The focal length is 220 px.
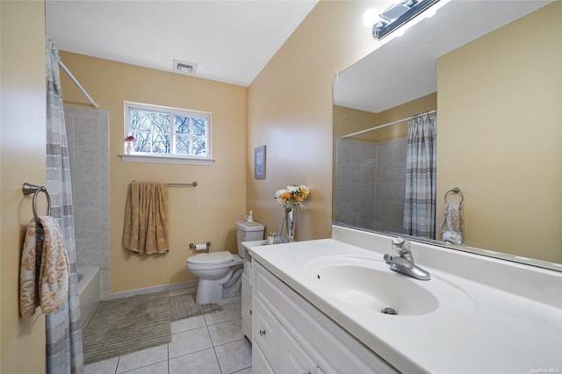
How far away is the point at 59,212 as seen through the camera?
124cm

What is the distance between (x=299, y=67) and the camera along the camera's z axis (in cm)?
182

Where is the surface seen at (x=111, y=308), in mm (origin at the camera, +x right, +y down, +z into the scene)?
(-1679, 1208, 2205)

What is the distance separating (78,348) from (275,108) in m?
2.28

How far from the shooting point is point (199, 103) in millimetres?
2793

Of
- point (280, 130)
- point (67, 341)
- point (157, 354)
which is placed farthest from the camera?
point (280, 130)

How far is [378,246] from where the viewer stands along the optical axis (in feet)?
3.67

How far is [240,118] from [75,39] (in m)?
1.72

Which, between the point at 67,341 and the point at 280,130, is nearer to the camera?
the point at 67,341

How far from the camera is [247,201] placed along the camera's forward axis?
300cm

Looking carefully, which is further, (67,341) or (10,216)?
(67,341)

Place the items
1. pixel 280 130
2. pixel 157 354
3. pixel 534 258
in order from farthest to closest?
pixel 280 130 → pixel 157 354 → pixel 534 258

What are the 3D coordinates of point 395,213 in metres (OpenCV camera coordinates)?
(0.57, 0.13, 1.10)

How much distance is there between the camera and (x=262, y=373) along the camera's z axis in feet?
3.47

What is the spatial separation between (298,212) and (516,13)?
4.84ft

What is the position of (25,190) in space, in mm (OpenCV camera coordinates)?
(-931, 11, 808)

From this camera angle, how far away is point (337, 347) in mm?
600

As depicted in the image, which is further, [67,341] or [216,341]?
[216,341]

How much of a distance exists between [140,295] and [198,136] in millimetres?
1974

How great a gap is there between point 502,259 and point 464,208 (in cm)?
19

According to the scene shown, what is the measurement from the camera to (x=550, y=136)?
644mm

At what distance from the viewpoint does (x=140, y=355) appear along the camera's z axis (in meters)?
1.60

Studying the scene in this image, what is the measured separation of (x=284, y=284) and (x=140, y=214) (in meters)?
2.21
